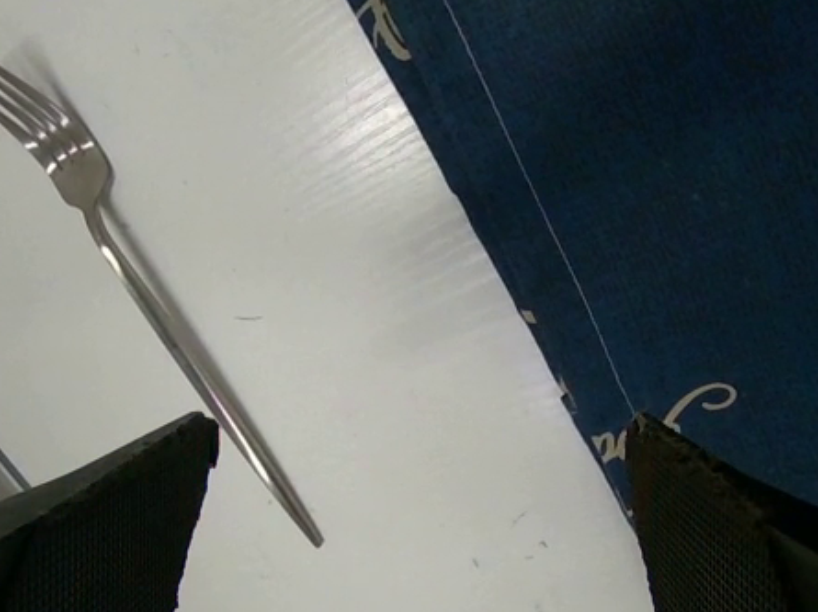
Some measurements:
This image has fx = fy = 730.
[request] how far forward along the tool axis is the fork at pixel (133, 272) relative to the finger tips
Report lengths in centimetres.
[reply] 11.2
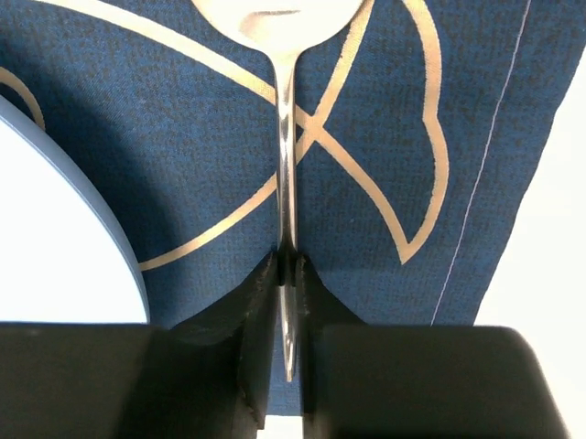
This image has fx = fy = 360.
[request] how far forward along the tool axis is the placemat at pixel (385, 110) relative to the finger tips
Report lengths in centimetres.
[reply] 1.6
